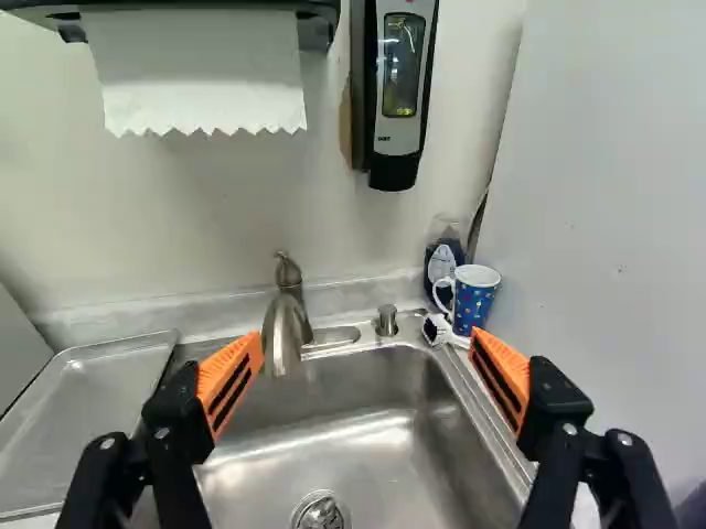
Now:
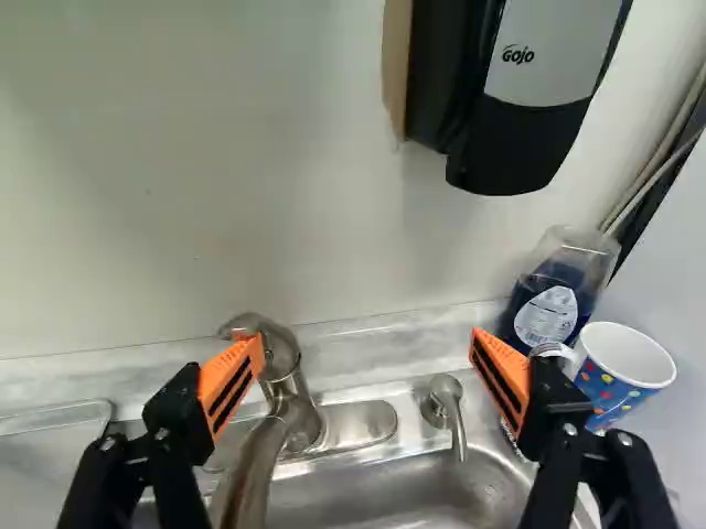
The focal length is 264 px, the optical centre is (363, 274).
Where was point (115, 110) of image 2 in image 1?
[218, 157]
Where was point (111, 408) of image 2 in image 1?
[178, 334]
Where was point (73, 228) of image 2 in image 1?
[182, 214]
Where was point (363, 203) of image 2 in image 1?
[334, 202]
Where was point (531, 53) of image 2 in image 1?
[388, 137]
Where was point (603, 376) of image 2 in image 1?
[462, 285]
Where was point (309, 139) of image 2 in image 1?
[306, 170]
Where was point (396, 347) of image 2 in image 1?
[360, 295]
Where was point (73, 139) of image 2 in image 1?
[195, 169]
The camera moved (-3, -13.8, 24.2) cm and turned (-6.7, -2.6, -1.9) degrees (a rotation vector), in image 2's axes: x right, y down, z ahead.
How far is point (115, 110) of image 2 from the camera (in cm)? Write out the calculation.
Same point in image 1: (218, 157)
Lens distortion: too large to triangulate
Depth by eye ≈ 20.4 cm
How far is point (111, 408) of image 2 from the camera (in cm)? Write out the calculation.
Same point in image 1: (178, 334)
Lens distortion: small
With the camera's turn undone = (178, 334) rotated by (6.7, 2.6, 1.9) degrees = (197, 295)
Disparity in y = 295 − 408 = -113 px
Pixels from centre = 295 − 274 = 21 px
Depth = (focal length × move down − pixels from centre × move ahead) / disparity = (264 × (-13.8) − 21 × 24.2) / (-113) = (-3643.2 − 508.2) / (-113) = -4151.4 / (-113) = 36.7 cm
